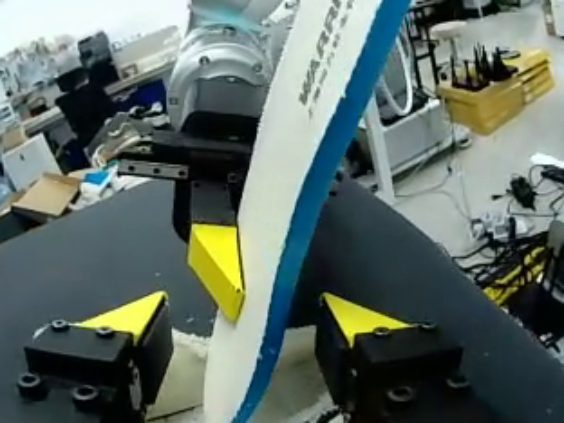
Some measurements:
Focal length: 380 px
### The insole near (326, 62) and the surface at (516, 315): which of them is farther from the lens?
The surface at (516, 315)

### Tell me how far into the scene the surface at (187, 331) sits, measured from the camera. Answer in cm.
30.7cm

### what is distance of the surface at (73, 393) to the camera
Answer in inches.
2.6in

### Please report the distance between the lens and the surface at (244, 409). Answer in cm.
12.3cm

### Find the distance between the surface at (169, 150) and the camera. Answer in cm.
20.6cm

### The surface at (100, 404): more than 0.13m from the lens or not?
No

